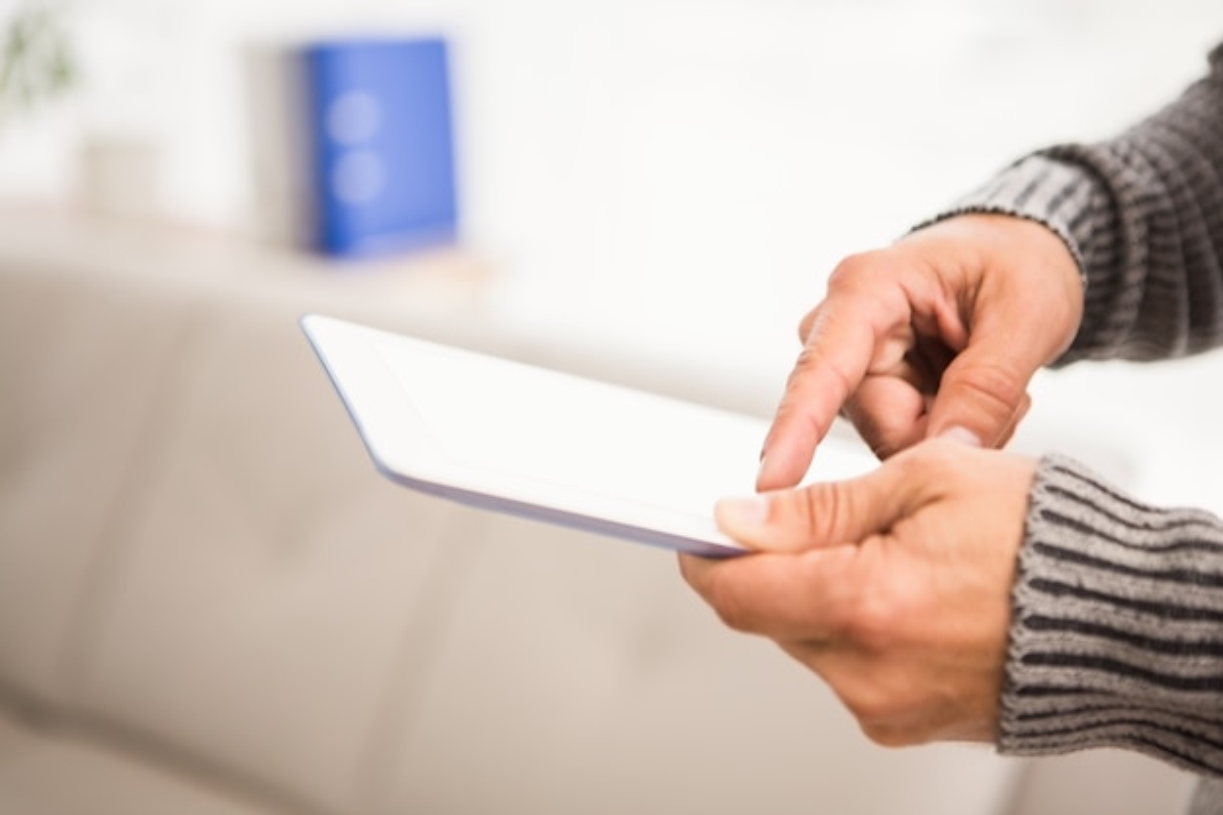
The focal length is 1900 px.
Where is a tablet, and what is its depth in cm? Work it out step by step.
Position in the image: (548, 440)
Edges: (333, 382), (872, 468)
Apparent size = sqrt((872 - 333)**2 + (468 - 382)**2) = 546 px
Actual size ~ 20.5 cm
Depth = focal length * actual size / apparent size = 1900 * 20.5 / 546 = 71.3 cm
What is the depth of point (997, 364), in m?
0.787
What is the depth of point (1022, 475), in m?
0.688
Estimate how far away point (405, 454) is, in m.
0.649
